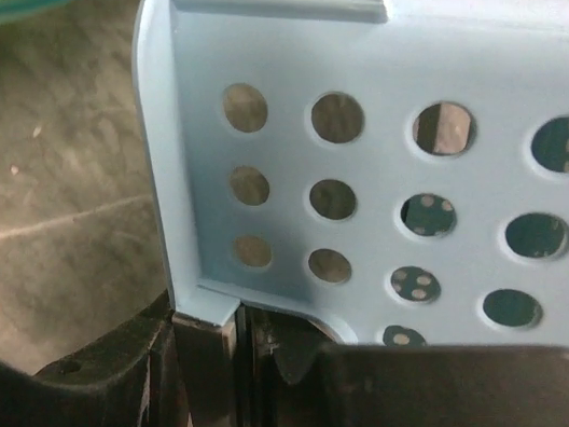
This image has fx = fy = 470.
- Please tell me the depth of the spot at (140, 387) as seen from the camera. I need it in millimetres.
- 67 mm
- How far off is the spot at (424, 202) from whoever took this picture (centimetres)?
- 8.9 cm
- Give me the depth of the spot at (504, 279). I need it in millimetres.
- 87 mm
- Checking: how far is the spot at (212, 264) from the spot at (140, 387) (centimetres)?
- 4.2 cm
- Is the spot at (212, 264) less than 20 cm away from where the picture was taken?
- yep
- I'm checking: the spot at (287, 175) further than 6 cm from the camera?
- yep
